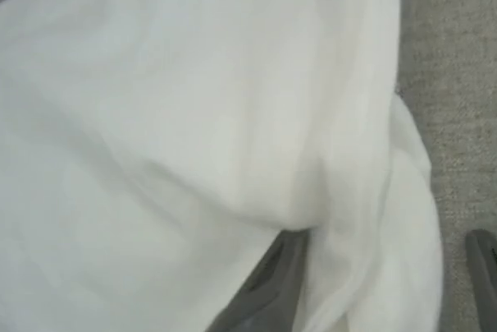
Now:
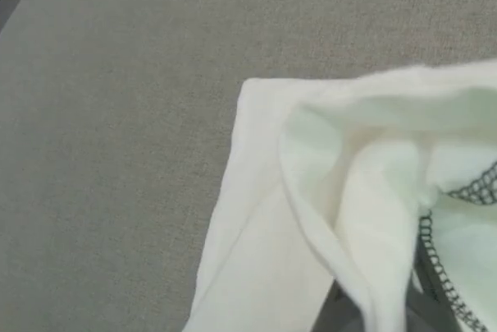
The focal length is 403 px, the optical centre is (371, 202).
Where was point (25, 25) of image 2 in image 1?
out of view
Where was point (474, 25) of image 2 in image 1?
out of view
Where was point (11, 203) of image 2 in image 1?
out of view
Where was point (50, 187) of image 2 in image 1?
out of view
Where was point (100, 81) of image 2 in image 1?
out of view
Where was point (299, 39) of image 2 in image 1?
out of view
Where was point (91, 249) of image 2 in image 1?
out of view
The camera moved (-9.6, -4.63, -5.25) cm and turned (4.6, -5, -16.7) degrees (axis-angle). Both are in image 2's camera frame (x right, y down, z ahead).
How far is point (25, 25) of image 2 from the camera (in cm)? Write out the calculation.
Match in image 1: out of view, so can't triangulate
Depth by eye ≈ 44.5 cm
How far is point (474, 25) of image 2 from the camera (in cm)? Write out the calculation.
Match in image 1: out of view, so can't triangulate
Depth by eye ≈ 20.5 cm
